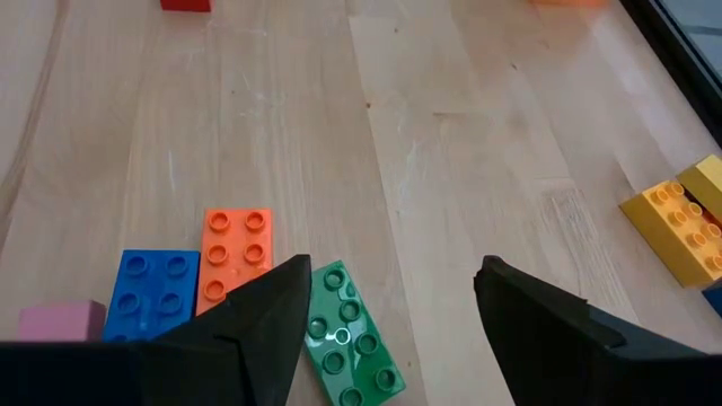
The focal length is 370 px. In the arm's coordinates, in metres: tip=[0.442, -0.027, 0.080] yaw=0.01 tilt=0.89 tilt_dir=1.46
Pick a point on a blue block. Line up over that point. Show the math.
Blue block: at (152, 296)
Where the gripper would land: (363, 318)
Offset right in the picture ≈ -0.090 m
Offset up in the picture ≈ 0.005 m
Picture right, in the arm's axes = (cos(yaw), sin(yaw)) = (cos(0.01), sin(0.01)) = (1.000, 0.010)
Picture up, in the arm's axes = (-sin(yaw), cos(yaw)) = (-0.010, 1.000)
Move = offset right × picture right + offset up × picture up = -0.090 × (1.000, 0.010) + 0.005 × (-0.010, 1.000) = (-0.090, 0.004) m
Goal = tip + move = (0.442, -0.027) + (-0.090, 0.004) = (0.352, -0.023) m
Length of the move = √((-0.090)² + 0.004²) = 0.090 m
Already lined up (within 0.02 m)? 0.090 ≥ 0.02, so no
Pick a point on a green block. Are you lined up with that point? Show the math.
Green block: at (346, 332)
Where the gripper would land: (363, 318)
Offset right in the picture ≈ -0.007 m
Offset up in the picture ≈ -0.006 m
Picture right, in the arm's axes = (cos(yaw), sin(yaw)) = (cos(0.01), sin(0.01)) = (1.000, 0.010)
Picture up, in the arm's axes = (-sin(yaw), cos(yaw)) = (-0.010, 1.000)
Move = offset right × picture right + offset up × picture up = -0.007 × (1.000, 0.010) + (-0.006) × (-0.010, 1.000) = (-0.007, -0.006) m
Goal = tip + move = (0.442, -0.027) + (-0.007, -0.006) = (0.435, -0.033) m
Length of the move = √((-0.007)² + (-0.006)²) = 0.009 m
Lined up (within 0.02 m)? 0.009 < 0.02, so yes
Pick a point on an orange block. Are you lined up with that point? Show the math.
Orange block: at (235, 258)
Where the gripper would land: (363, 318)
Offset right in the picture ≈ -0.060 m
Offset up in the picture ≈ 0.024 m
Picture right, in the arm's axes = (cos(yaw), sin(yaw)) = (cos(0.01), sin(0.01)) = (1.000, 0.010)
Picture up, in the arm's axes = (-sin(yaw), cos(yaw)) = (-0.010, 1.000)
Move = offset right × picture right + offset up × picture up = -0.060 × (1.000, 0.010) + 0.024 × (-0.010, 1.000) = (-0.060, 0.023) m
Goal = tip + move = (0.442, -0.027) + (-0.060, 0.023) = (0.382, -0.004) m
Length of the move = √((-0.060)² + 0.023²) = 0.064 m
Lined up (within 0.02 m)? 0.064 ≥ 0.02, so no
